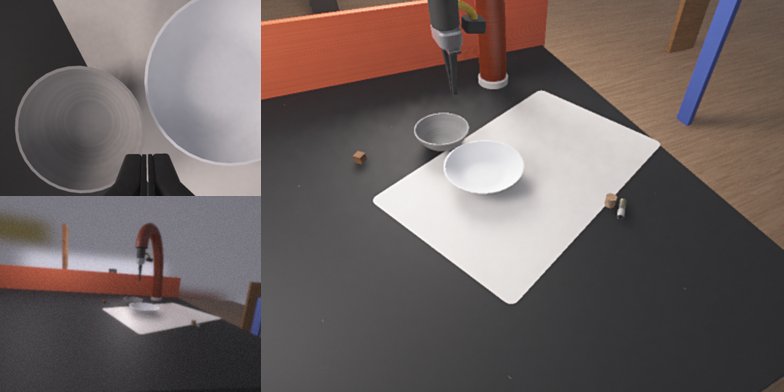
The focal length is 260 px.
By my estimate, the bowl at (233, 79) is 11.3 inches from the camera.
Seen from the camera, the surface at (229, 109) lies at a depth of 11.5 inches.
A string stretched from the bowl at (233, 79) to the surface at (172, 110) would measure 3.1 inches.
The surface at (146, 87) is at a depth of 10.4 inches.
Measured in 3D, the distance from the surface at (229, 109) to the surface at (128, 7) is 6.4 inches.
The estimated depth of the surface at (128, 7) from the camera is 11.3 inches.
